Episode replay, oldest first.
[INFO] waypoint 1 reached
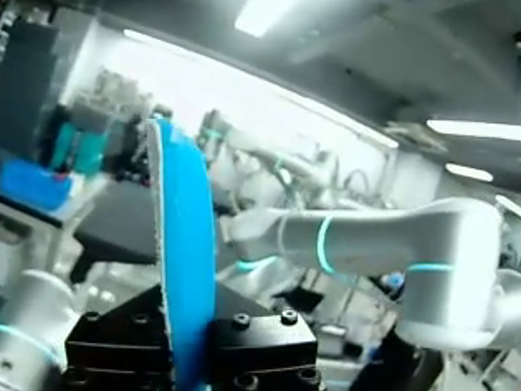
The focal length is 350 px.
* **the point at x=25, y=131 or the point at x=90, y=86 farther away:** The point at x=90, y=86
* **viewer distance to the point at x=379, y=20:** 2.6 m
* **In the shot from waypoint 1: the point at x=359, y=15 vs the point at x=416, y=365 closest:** The point at x=416, y=365
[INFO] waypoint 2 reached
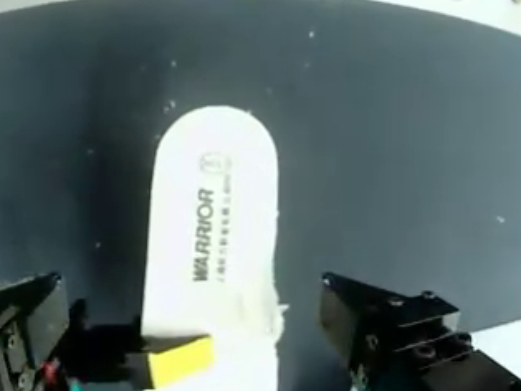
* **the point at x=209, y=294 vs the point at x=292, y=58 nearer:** The point at x=209, y=294
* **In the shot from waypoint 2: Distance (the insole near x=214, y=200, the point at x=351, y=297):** 0.1 m
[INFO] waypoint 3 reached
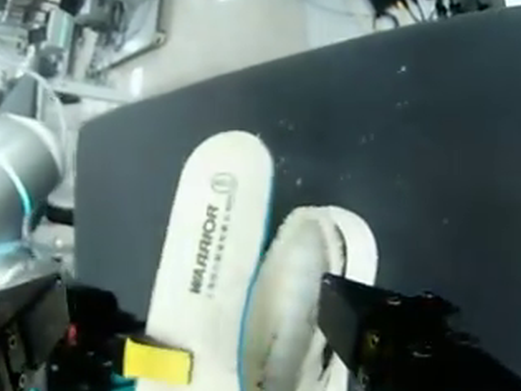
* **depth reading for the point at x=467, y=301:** 0.2 m
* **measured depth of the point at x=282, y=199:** 0.3 m
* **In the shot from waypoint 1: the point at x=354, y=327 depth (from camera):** 2.4 m
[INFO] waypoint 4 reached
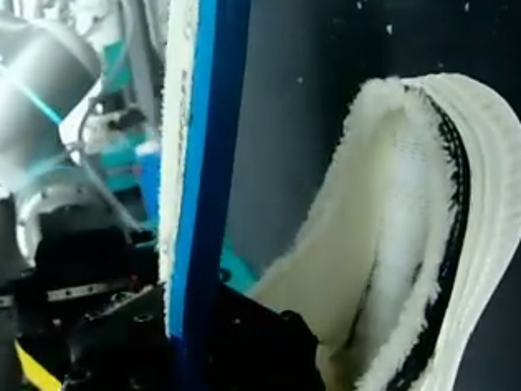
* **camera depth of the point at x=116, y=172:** 1.9 m
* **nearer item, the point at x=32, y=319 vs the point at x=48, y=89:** The point at x=32, y=319
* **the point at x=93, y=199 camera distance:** 0.3 m
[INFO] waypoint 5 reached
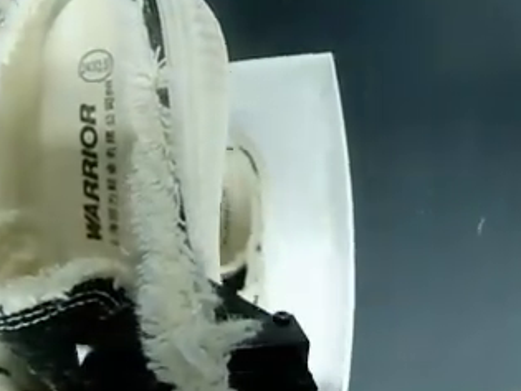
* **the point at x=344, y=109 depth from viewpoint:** 0.3 m
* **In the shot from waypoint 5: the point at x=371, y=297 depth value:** 0.3 m
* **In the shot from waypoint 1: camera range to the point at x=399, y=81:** 4.2 m
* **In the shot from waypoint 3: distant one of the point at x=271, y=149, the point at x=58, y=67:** The point at x=58, y=67
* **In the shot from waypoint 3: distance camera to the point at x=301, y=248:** 0.3 m
